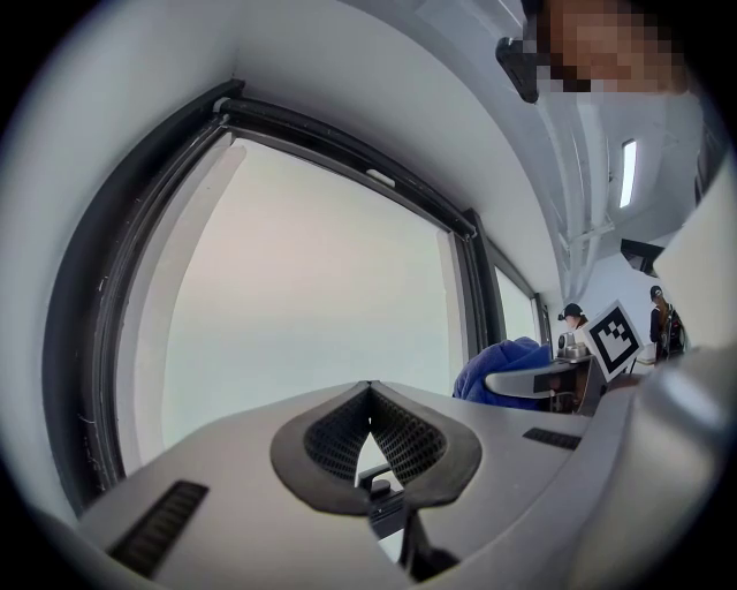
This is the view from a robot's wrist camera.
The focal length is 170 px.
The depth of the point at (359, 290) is 39.3 cm.
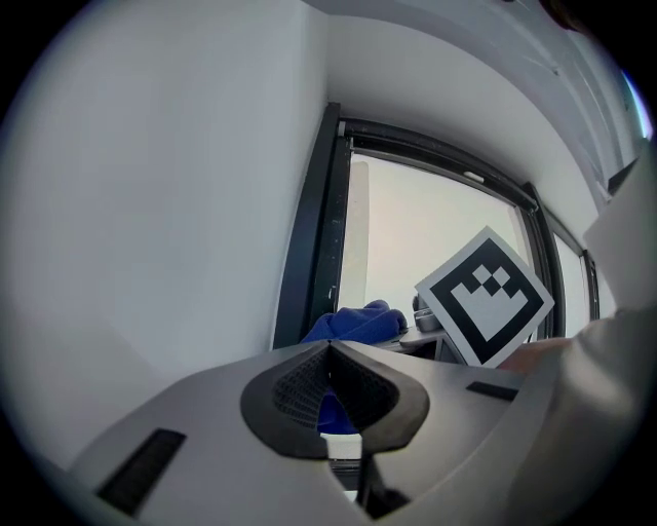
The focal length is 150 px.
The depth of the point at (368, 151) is 34.4 cm.
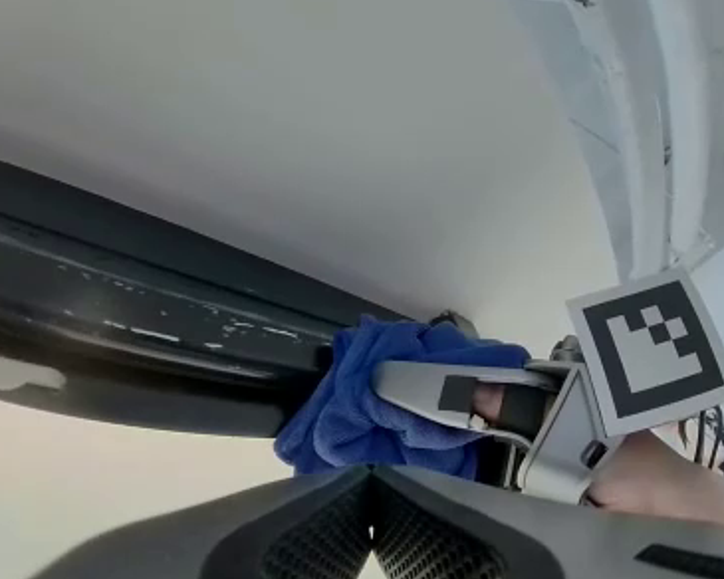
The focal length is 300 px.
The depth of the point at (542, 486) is 9.8 cm.
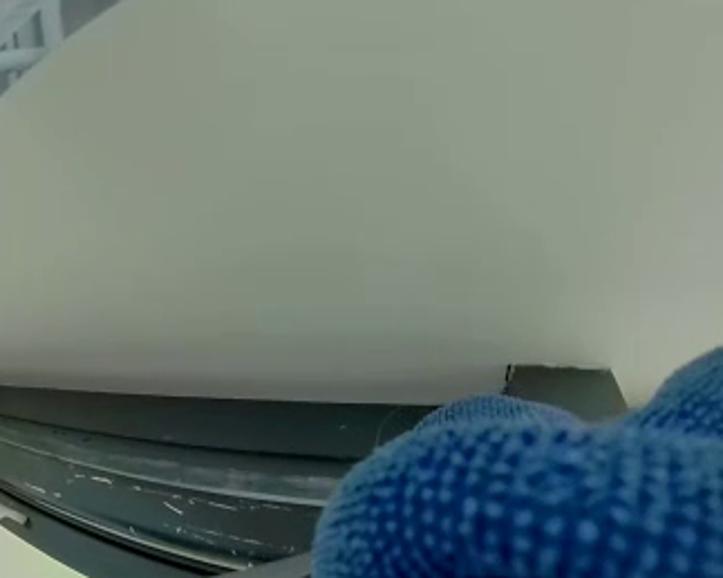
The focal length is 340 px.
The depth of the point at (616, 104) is 12.4 cm.
